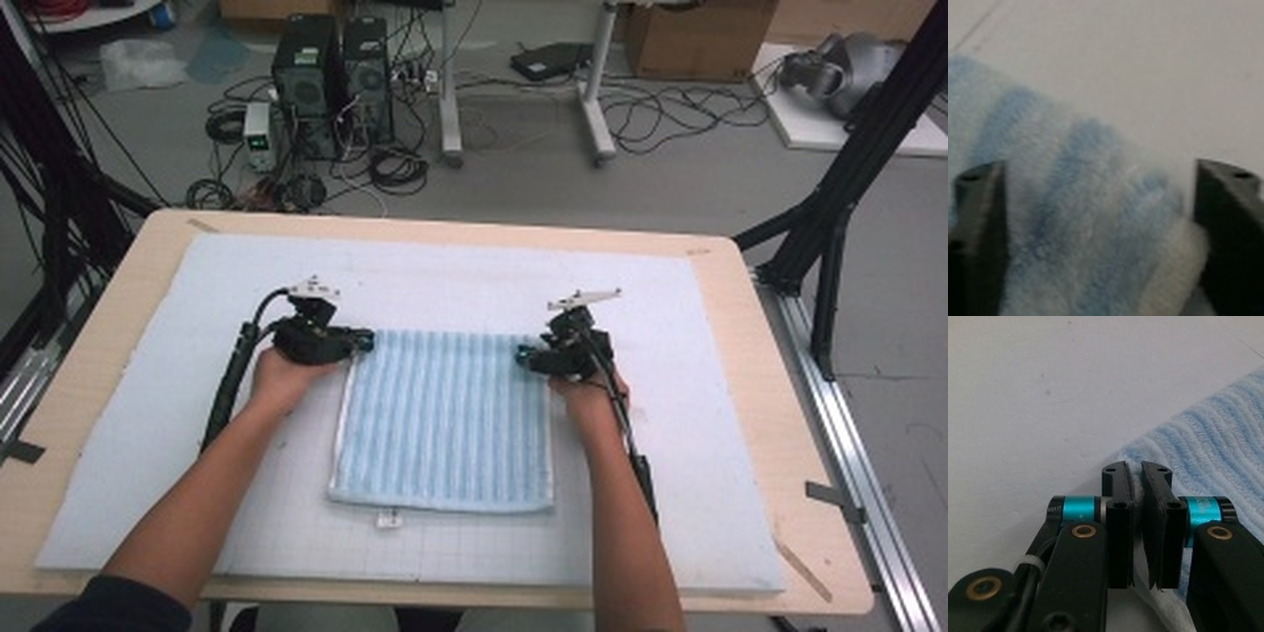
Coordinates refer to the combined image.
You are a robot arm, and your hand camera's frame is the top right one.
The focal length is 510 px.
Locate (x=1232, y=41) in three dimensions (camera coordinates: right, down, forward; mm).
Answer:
(33, -31, 141)

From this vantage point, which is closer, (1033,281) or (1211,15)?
(1033,281)

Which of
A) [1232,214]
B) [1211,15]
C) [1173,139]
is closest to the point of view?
[1232,214]

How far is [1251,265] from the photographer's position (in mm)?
75

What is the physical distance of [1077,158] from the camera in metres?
0.088

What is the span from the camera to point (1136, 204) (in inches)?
3.23

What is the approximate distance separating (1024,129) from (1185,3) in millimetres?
76

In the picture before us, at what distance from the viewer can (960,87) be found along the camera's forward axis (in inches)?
3.88

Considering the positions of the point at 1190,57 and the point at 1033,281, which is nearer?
the point at 1033,281

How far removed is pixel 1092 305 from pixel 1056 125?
0.032m

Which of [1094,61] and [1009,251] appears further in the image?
[1094,61]

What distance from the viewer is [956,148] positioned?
96 mm

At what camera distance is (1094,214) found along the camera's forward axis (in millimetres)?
84

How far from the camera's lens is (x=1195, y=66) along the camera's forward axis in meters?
0.137

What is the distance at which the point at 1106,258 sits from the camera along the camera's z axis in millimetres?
82

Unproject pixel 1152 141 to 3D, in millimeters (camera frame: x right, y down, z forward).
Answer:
(11, -4, 125)

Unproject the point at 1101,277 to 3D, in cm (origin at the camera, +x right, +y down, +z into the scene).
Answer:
(-0.1, 1.9, 8.2)

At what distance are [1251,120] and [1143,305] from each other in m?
0.065

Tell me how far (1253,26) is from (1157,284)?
0.293 feet

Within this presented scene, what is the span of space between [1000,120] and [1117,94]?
1.78 inches

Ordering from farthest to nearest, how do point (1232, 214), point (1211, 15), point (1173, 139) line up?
point (1211, 15)
point (1173, 139)
point (1232, 214)

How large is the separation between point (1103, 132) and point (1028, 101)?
0.016m

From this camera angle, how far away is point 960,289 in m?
0.066
